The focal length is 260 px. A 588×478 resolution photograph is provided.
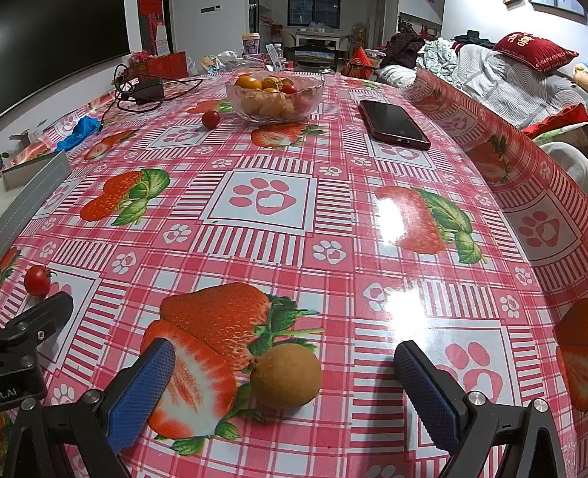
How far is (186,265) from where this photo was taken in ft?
0.463

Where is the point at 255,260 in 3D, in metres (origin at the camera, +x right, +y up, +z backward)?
(-0.022, -0.012, -0.146)

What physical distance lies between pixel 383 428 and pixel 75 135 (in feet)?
1.867

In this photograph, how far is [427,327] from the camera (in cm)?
11.9

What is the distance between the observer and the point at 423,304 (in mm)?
129

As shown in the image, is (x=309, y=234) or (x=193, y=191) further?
(x=193, y=191)

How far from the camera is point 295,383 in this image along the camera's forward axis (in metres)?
0.080

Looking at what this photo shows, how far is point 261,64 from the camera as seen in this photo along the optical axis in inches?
32.60

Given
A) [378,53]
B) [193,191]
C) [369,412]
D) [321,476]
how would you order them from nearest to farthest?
1. [321,476]
2. [369,412]
3. [193,191]
4. [378,53]

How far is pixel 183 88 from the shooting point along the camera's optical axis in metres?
0.511

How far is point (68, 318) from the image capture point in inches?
4.22

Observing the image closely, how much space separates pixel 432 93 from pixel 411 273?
0.492 m

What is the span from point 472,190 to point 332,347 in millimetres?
223

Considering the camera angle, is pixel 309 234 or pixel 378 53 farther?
pixel 378 53

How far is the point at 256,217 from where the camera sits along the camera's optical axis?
0.172 metres

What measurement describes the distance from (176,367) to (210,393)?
0.80 inches

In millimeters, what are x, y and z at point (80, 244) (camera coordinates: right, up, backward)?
(-163, 1, -152)

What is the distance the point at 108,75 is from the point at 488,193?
122.32 inches

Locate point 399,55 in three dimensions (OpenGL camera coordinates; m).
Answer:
(1.044, 1.830, -1.975)

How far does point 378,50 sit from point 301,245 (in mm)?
2998

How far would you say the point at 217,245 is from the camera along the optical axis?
0.500 ft

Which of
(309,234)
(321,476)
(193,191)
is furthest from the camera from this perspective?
(193,191)

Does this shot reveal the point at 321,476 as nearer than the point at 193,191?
Yes
